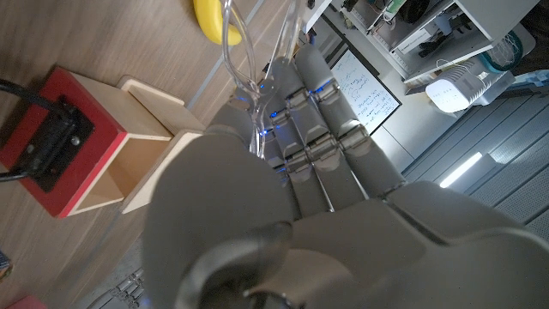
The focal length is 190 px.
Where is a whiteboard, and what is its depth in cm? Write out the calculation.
Pixel: (372, 101)
Endpoints: (335, 65), (385, 118)
Size in the image = sqrt((385 - 335)^2 + (118 - 65)^2) = 73 px
True size ≈ 75.1 cm
Depth = focal length * true size / size in the image = 190 * 75.1 / 73 = 195.5 cm
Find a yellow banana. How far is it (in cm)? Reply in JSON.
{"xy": [212, 33], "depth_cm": 30.3}
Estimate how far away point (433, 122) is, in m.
2.244
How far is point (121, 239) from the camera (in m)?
0.701
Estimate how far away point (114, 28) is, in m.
0.212
